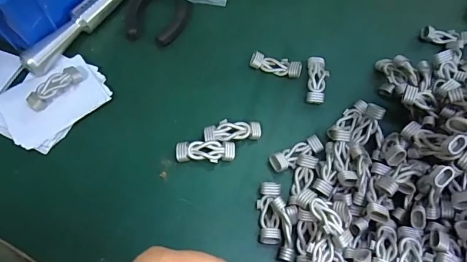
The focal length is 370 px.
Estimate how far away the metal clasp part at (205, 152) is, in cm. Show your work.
Opposite edges: (175, 152), (235, 152)
Actual size ≈ 4.8 cm
Apparent size = 235 − 175 = 60 px
Distance = focal length × actual size ÷ apparent size = 370 × 4.8 ÷ 60 = 29.6 cm
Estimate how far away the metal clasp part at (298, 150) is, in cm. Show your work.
Opposite edges: (271, 166), (321, 142)
Actual size ≈ 4.5 cm
Apparent size = √((321 − 271)² + (166 − 142)²) = 55 px
Distance = focal length × actual size ÷ apparent size = 370 × 4.5 ÷ 55 = 30.3 cm
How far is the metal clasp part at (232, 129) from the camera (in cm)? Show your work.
Opposite edges: (203, 130), (261, 130)
Actual size ≈ 4.8 cm
Apparent size = 261 − 203 = 58 px
Distance = focal length × actual size ÷ apparent size = 370 × 4.8 ÷ 58 = 30.6 cm
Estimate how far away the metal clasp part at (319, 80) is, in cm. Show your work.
Opposite edges: (318, 56), (316, 104)
Actual size ≈ 4.2 cm
Apparent size = √((318 − 316)² + (104 − 56)²) = 48 px
Distance = focal length × actual size ÷ apparent size = 370 × 4.2 ÷ 48 = 32.4 cm
